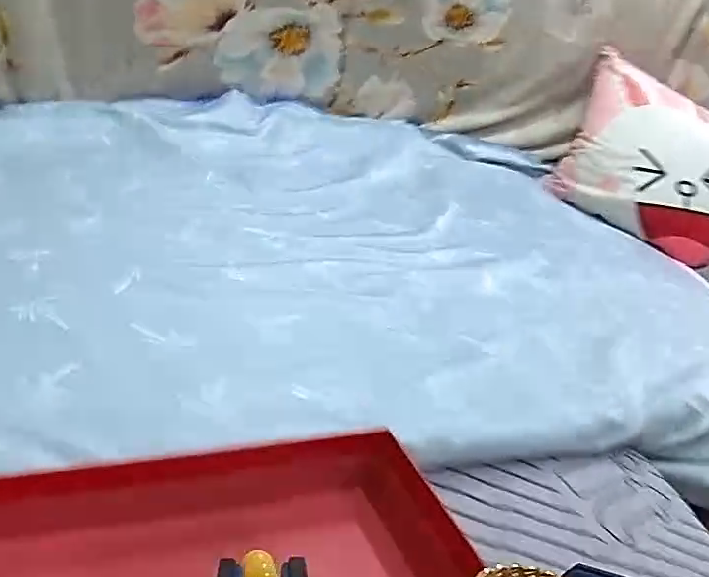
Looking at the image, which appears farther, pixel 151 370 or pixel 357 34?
pixel 357 34

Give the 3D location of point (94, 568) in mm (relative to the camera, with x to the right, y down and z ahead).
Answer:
(-133, 141, 268)

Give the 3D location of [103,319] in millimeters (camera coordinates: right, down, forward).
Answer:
(-180, 18, 413)

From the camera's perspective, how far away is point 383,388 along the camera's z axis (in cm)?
41.1

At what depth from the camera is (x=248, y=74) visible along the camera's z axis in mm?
1012

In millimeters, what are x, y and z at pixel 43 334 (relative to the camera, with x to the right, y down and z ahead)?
(-214, 25, 382)

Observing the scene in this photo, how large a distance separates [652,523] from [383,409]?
22.9cm

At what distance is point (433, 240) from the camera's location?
0.697 meters

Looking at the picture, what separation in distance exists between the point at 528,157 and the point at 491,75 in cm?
17.2

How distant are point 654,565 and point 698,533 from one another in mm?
79

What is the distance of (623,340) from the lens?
596 mm

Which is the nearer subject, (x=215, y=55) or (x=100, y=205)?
(x=100, y=205)

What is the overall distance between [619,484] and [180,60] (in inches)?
35.10

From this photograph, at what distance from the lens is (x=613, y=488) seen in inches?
16.71

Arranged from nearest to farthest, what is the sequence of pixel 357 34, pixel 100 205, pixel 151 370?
pixel 151 370 → pixel 100 205 → pixel 357 34

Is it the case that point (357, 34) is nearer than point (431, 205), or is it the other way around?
point (431, 205)

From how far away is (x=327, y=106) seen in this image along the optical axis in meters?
1.102

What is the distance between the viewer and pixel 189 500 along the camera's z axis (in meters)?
0.309

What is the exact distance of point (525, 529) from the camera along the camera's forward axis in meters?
0.364

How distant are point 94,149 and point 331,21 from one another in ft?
1.554

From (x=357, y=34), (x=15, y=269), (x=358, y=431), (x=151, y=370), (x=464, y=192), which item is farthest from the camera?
(x=357, y=34)

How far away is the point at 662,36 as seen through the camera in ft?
3.471

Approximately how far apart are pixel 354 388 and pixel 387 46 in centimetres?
82.3
